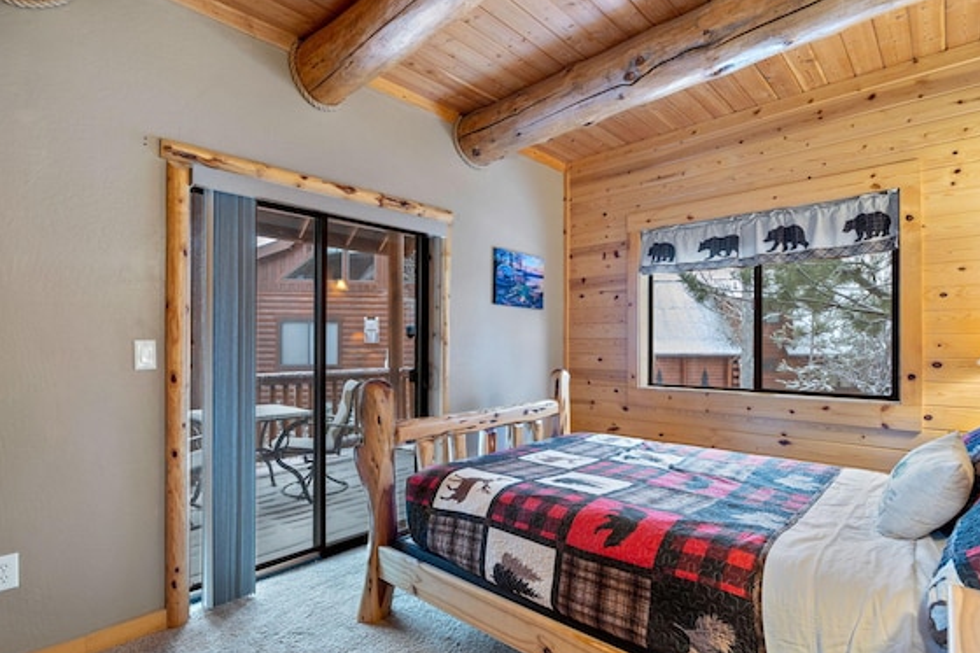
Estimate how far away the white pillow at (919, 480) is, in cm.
143.2
